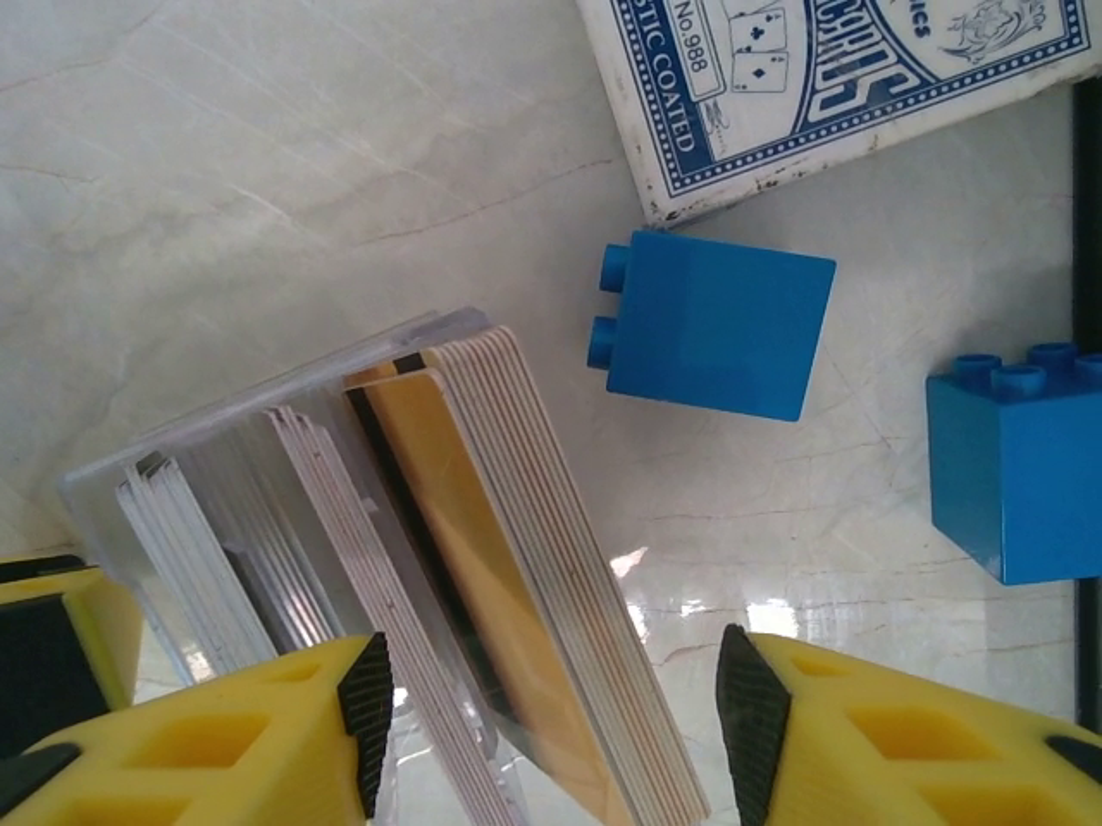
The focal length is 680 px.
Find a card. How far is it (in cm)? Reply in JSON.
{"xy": [760, 73], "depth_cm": 13.0}
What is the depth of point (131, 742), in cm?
6.4
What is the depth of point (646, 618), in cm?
18.0
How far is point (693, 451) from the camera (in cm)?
16.8
